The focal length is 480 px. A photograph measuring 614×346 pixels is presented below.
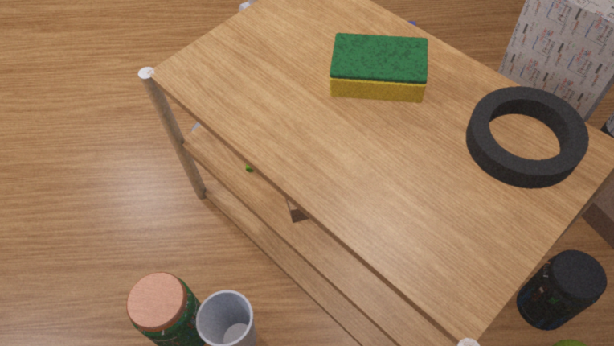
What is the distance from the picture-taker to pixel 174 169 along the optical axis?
84.4 cm

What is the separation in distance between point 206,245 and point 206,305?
168 mm

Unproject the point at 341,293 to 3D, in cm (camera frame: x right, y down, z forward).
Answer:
(4.1, 14.1, 55.9)

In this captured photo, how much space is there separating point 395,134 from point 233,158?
0.25m

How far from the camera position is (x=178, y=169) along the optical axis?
0.84 metres

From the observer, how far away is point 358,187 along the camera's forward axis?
1.550ft

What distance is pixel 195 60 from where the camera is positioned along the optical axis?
581mm

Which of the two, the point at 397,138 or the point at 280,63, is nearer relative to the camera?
the point at 397,138

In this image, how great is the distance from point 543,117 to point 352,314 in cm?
36.2

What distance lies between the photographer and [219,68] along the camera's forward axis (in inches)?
22.51

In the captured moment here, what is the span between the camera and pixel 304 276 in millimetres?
710

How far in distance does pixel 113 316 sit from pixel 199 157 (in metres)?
0.27

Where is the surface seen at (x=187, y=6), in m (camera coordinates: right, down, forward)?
(-0.269, -0.374, 1.087)

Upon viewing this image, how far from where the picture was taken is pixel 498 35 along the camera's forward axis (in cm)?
98.9

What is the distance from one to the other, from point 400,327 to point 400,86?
10.39 inches

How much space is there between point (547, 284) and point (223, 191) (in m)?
0.50

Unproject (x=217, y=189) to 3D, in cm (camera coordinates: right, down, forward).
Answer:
(-15.0, 2.8, 80.1)

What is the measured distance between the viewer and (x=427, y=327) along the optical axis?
0.53 meters

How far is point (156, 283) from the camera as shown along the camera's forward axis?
0.58m
